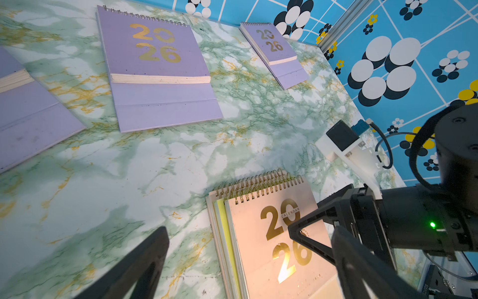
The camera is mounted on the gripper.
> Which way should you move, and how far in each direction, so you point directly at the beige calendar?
2.8 cm to the right, then 13.4 cm down
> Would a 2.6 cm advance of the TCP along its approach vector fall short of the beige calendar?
Yes
